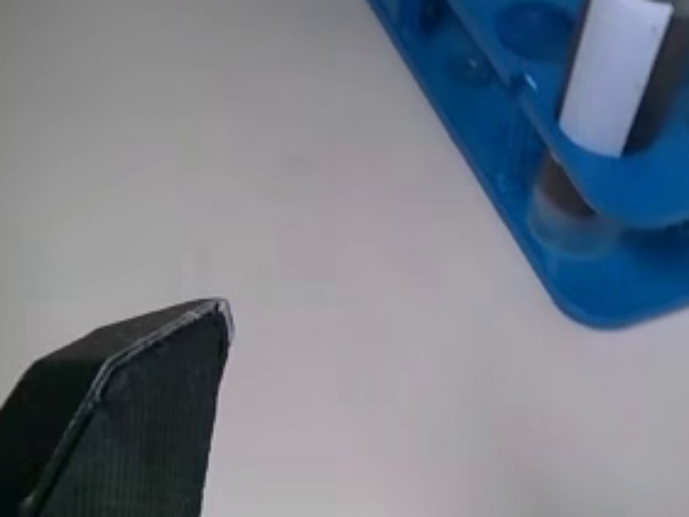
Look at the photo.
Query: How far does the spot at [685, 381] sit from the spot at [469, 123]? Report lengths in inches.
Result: 4.1 in.
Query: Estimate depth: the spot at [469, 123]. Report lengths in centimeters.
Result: 29.5 cm.
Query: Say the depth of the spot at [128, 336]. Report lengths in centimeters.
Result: 8.6 cm.
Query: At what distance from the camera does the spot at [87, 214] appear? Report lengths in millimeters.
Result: 273 mm.
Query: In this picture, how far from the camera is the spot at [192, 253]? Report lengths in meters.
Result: 0.266 m.
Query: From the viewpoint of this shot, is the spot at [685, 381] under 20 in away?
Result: Yes.
